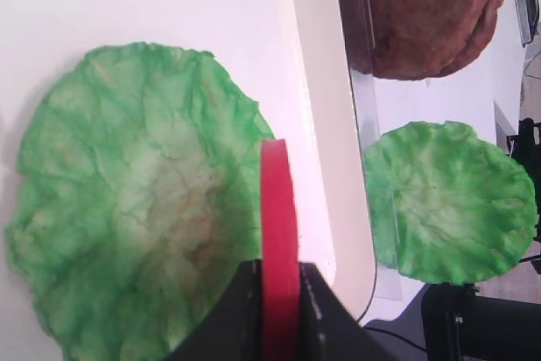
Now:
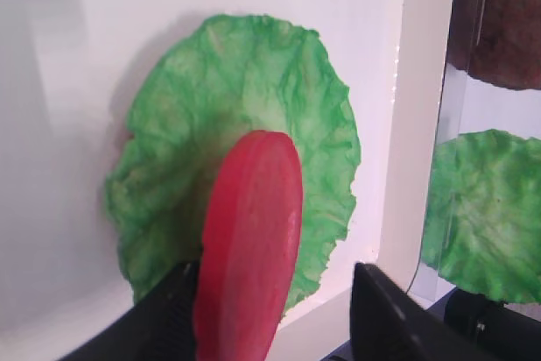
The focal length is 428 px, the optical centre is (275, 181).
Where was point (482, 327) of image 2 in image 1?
[460, 320]
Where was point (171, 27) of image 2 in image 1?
[58, 70]
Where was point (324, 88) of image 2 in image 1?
[232, 105]
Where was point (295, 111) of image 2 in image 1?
[207, 132]
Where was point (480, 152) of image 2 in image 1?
[405, 146]
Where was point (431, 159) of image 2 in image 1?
[360, 159]
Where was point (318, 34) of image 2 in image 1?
[212, 55]
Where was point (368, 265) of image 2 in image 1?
moved
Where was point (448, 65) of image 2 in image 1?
[352, 71]
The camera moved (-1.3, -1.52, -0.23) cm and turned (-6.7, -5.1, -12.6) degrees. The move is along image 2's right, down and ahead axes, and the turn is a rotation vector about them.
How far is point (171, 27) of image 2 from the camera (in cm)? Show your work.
Same point in image 1: (58, 70)
Lens distortion: small
With the camera's turn undone = (58, 70) rotated by (6.7, 5.1, 12.6) degrees = (130, -21)
Disparity in y = -21 - 27 = -48 px
Pixels from centre = -21 - 181 = -202 px
Depth = (focal length × move down - pixels from centre × move ahead) / disparity = (428 × (-1.52) - (-202) × (-0.23)) / (-48) = (-650.56 - 46.46) / (-48) = -697.02 / (-48) = 14.5 cm
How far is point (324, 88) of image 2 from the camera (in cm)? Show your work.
Same point in image 1: (232, 105)
Lens distortion: small
With the camera's turn undone = (232, 105) rotated by (6.7, 5.1, 12.6) degrees = (293, 49)
Disparity in y = 49 - 88 = -39 px
Pixels from centre = 49 - 181 = -132 px
Depth = (focal length × move down - pixels from centre × move ahead) / disparity = (428 × (-1.52) - (-132) × (-0.23)) / (-39) = (-650.56 - 30.36) / (-39) = -680.92 / (-39) = 17.5 cm
